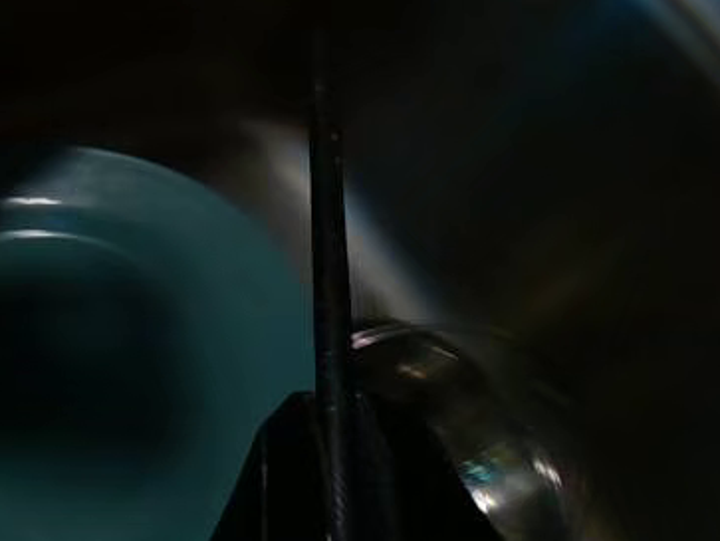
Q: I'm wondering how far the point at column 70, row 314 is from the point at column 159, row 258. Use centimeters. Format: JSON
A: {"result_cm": 4}
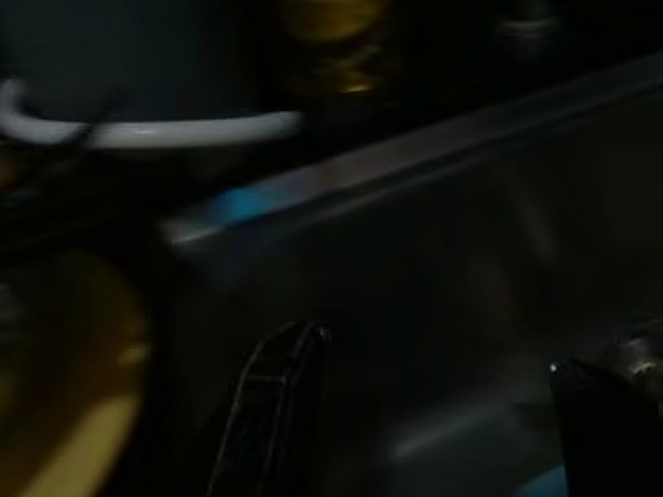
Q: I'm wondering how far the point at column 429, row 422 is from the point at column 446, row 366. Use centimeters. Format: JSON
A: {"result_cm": 4}
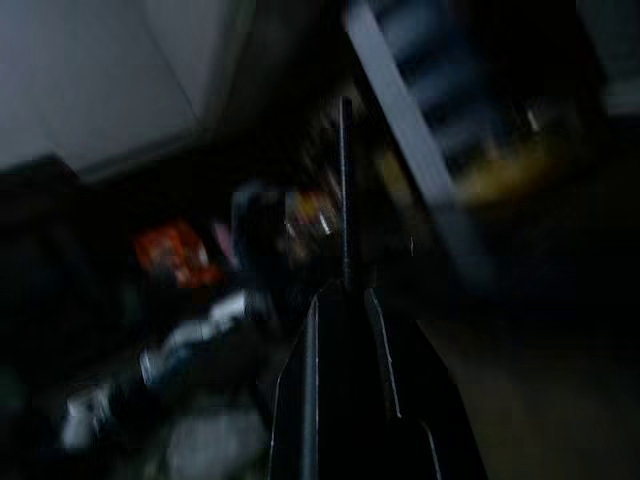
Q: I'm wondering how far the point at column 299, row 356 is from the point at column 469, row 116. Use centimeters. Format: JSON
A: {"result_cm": 85}
